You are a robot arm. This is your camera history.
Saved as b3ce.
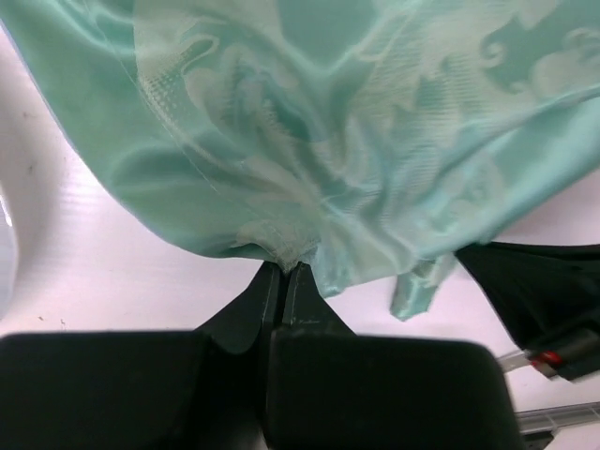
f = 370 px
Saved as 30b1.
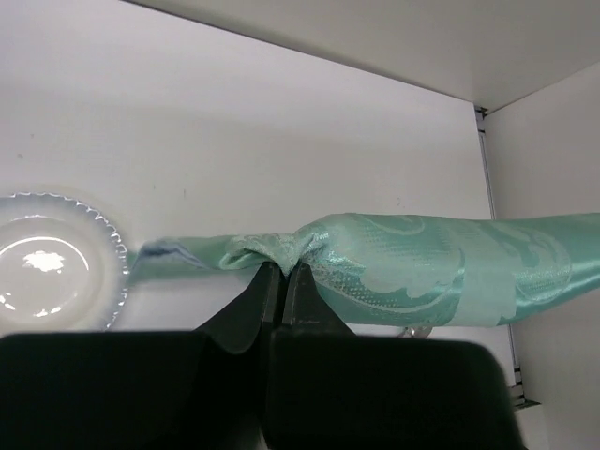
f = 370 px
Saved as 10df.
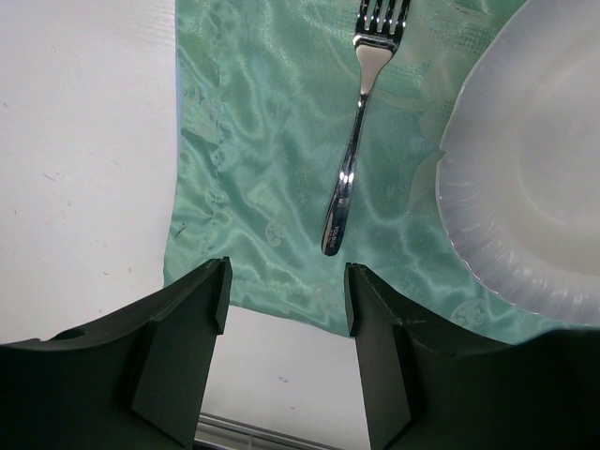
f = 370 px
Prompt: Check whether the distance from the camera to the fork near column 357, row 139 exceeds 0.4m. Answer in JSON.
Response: {"answer": false}

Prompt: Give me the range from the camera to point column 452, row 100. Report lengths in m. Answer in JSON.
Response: {"answer_m": 0.206}

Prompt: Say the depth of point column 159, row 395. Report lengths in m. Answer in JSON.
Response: {"answer_m": 0.086}

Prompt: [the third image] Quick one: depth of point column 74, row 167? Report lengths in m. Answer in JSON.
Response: {"answer_m": 0.280}

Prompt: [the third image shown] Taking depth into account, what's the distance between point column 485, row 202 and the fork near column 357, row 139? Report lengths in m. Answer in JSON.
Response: {"answer_m": 0.083}

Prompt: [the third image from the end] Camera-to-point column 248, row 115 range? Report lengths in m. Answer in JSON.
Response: {"answer_m": 0.181}

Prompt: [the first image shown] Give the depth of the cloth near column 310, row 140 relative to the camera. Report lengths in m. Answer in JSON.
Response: {"answer_m": 0.196}

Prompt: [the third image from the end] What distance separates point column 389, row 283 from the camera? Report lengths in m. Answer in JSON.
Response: {"answer_m": 0.295}

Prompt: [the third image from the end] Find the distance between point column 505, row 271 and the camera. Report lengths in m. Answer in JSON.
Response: {"answer_m": 0.249}

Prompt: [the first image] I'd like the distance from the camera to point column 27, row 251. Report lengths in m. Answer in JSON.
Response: {"answer_m": 0.195}

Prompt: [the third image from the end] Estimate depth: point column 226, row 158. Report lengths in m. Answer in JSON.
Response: {"answer_m": 0.174}

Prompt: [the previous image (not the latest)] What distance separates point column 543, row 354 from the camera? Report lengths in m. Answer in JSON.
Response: {"answer_m": 0.834}

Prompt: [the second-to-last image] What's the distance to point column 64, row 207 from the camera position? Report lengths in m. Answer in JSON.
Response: {"answer_m": 0.492}

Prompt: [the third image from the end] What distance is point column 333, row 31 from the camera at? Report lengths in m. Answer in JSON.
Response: {"answer_m": 0.180}

